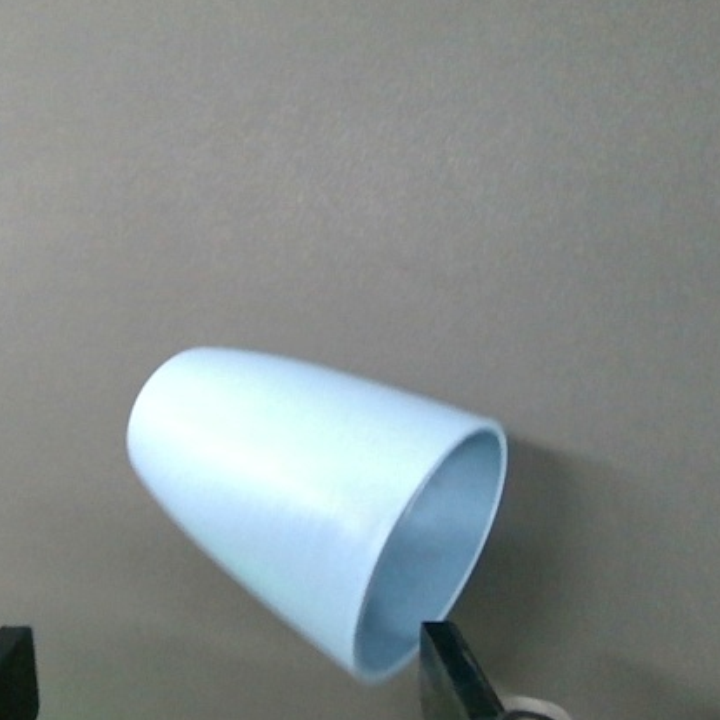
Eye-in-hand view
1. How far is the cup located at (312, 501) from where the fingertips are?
About 0.05 meters from the cup located at (312, 501).
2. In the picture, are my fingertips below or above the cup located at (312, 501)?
The fingertips appear below the cup located at (312, 501) in the picture.
